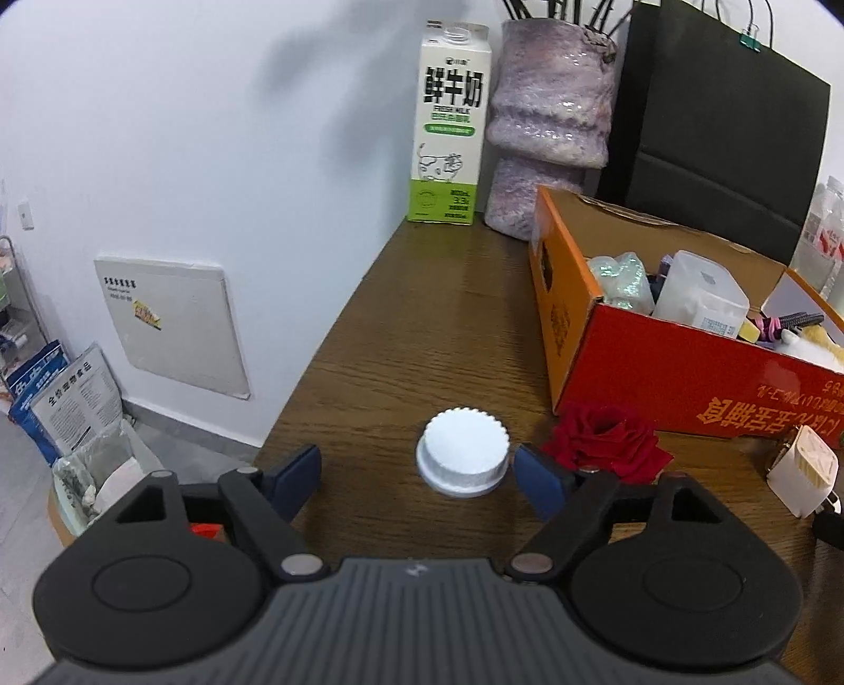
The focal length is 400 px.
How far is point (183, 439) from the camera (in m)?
1.01
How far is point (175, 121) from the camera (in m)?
0.48
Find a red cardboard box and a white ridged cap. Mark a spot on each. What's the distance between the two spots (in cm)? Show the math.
Red cardboard box: pixel (659, 369), depth ≈ 16.6 cm
White ridged cap: pixel (463, 457), depth ≈ 16.0 cm
Offset across the image ≈ 10.5 cm
Depth offset = 16.6 − 16.0 = 0.6 cm
Straight-line distance = √(offset across the image² + depth offset²) = √(10.5² + 0.6²) = 10.5 cm
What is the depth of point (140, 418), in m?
1.03
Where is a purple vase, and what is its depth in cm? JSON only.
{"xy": [548, 132], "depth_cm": 31.7}
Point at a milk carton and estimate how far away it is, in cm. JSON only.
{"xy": [448, 121], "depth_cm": 35.4}
